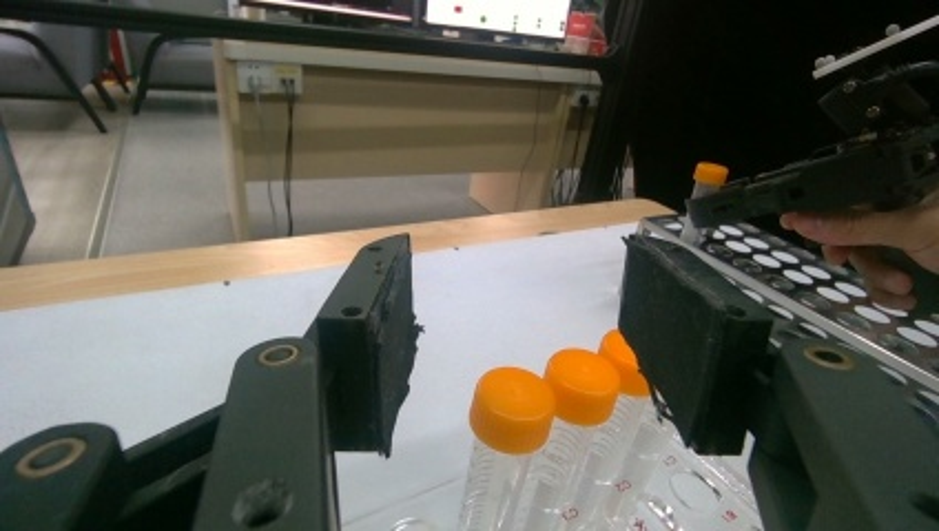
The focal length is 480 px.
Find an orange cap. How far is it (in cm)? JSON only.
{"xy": [512, 399], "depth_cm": 12.0}
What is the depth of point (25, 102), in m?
3.07
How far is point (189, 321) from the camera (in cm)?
31.5
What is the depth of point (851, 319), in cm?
28.2
